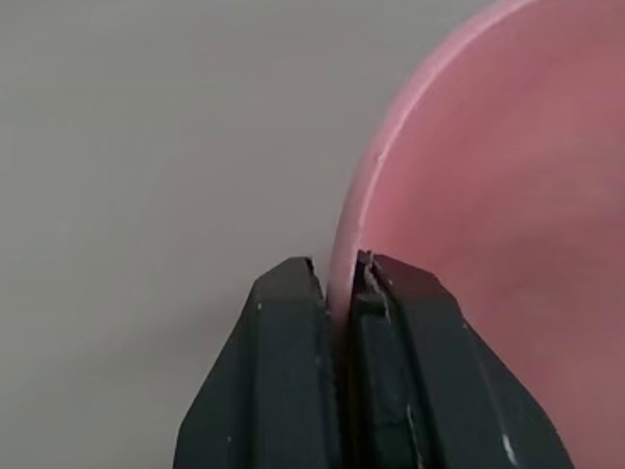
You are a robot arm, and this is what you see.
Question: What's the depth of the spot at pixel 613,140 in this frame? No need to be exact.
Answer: 0.13 m

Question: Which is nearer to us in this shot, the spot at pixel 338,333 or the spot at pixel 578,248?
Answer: the spot at pixel 338,333

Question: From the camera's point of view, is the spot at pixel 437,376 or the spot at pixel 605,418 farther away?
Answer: the spot at pixel 605,418

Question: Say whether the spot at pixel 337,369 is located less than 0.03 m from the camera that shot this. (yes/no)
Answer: no

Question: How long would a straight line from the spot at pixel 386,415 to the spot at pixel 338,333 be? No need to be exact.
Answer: 0.02 m

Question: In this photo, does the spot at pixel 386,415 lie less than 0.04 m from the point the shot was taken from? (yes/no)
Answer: no

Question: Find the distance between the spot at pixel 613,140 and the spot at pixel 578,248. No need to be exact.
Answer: 0.02 m

